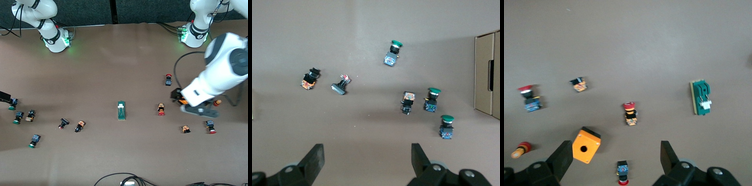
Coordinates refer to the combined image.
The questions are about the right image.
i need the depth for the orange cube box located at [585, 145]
0.457 metres
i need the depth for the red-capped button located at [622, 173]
0.524 metres
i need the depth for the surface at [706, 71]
0.537 metres
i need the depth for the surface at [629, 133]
0.536 metres
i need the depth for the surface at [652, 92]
0.524 metres
